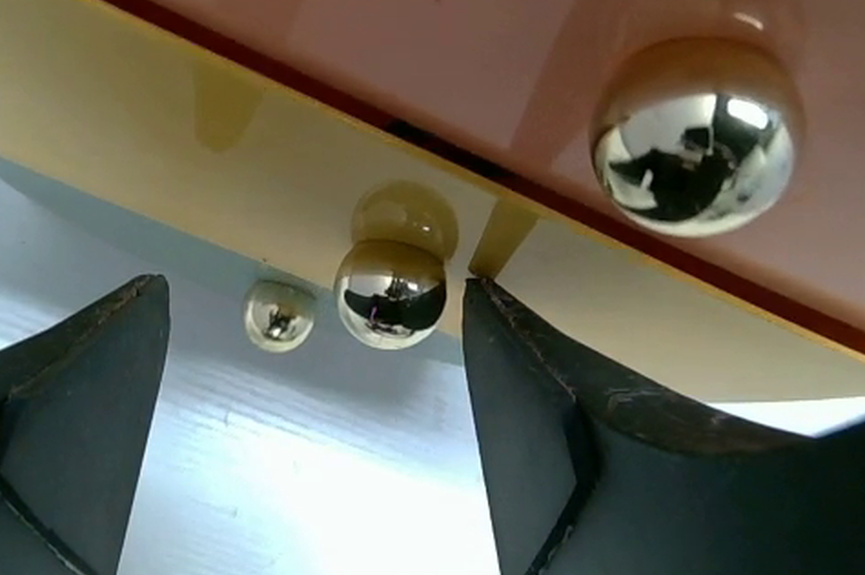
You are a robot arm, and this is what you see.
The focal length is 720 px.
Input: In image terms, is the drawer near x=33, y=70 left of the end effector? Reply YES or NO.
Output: YES
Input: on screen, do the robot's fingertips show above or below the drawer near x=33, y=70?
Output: below
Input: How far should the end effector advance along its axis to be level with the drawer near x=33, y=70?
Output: 1.2 centimetres
